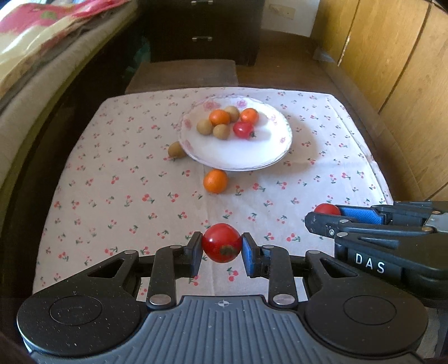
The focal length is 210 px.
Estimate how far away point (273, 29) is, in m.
1.048
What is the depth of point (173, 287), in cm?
6.7
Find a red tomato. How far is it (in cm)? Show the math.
Pixel: (222, 243)
Edge pixels: (207, 229), (236, 257)
Size in pixels = sqrt((236 - 207)^2 + (257 - 229)^2) = 40 px
Physical size: about 2.8 cm
Depth = focal length * physical size / size in pixels = 210 * 2.8 / 40 = 14.7 cm
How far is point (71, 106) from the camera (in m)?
0.341
